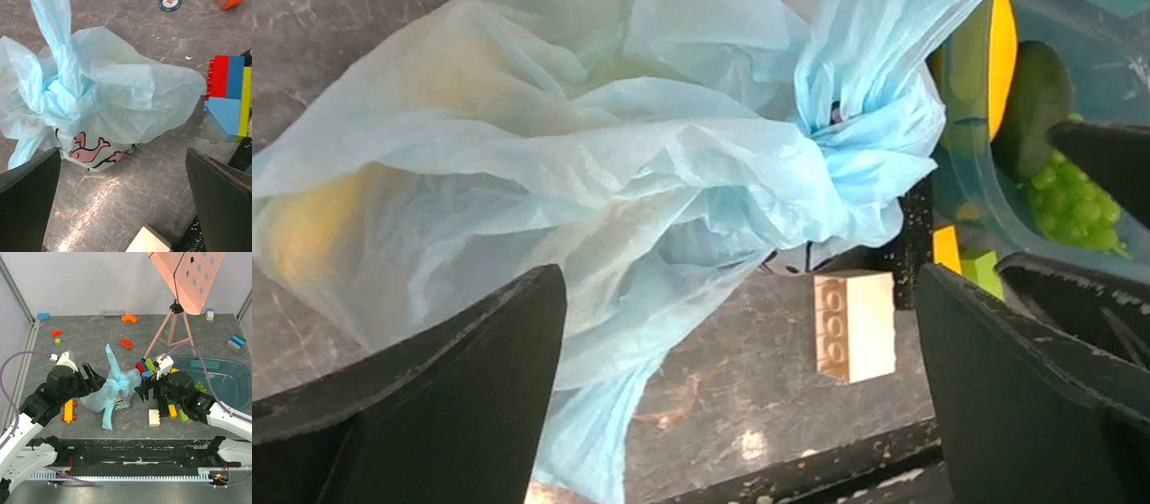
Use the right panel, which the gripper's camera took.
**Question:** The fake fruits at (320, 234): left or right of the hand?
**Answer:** left

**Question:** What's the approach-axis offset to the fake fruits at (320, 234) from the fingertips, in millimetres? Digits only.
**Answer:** 61

